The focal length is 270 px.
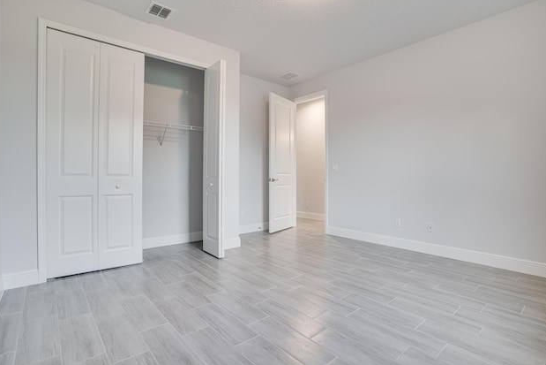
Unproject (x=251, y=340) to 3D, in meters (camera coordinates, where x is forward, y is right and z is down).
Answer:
(1.67, -0.13, 0.99)

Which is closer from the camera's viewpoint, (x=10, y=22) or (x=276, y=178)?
(x=10, y=22)

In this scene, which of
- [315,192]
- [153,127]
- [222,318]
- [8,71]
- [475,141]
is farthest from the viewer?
[315,192]

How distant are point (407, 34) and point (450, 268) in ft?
9.58

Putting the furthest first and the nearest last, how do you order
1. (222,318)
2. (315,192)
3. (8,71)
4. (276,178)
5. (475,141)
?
1. (315,192)
2. (276,178)
3. (475,141)
4. (8,71)
5. (222,318)

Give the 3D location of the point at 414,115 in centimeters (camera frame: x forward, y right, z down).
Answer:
(376, 198, -94)

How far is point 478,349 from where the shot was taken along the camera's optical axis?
5.26ft

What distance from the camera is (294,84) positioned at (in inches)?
215

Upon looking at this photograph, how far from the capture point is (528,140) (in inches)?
113

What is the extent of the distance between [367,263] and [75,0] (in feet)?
13.9

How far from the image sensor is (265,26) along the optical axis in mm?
3264

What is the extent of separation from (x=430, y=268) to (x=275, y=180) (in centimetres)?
272

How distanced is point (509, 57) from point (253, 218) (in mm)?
4180

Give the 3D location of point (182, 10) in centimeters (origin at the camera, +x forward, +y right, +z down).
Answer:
(291, -100, -189)

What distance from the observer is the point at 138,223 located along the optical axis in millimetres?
3093

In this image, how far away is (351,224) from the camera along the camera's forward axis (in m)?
4.51

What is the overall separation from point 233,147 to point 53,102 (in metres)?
2.06

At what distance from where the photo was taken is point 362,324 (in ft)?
6.12

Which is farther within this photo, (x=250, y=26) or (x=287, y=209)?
(x=287, y=209)

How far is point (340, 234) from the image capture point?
467 centimetres

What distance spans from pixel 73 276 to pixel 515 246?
4702 mm

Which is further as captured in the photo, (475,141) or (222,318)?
(475,141)

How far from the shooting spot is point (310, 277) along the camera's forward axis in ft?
9.03
